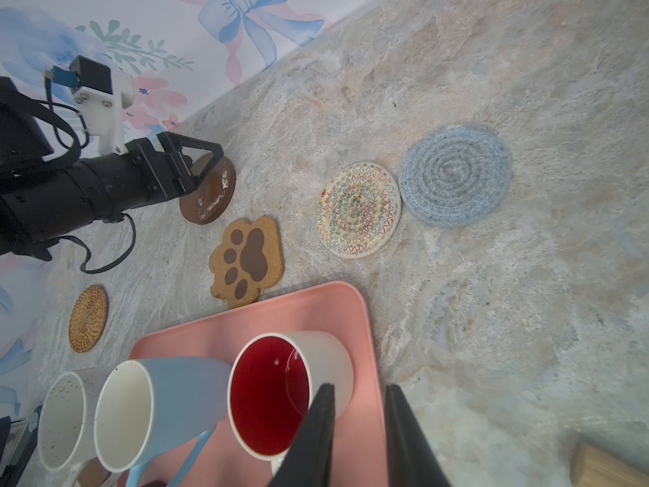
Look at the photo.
**Question:** If the robot grabbed at the view's centre and missed the brown round coaster at (205, 203), which way should the next attempt move, right or left?
**Answer:** Left.

**Question:** Which way, right or left, should a helper shove the red-inside cup, as seen by the camera, so the gap between it and the gripper grows?
**Answer:** Left.

**Question:** If I pad the canvas so the brown round coaster at (205, 203) ends up centred, which side needs the extra padding, left or right?
**Answer:** Left.

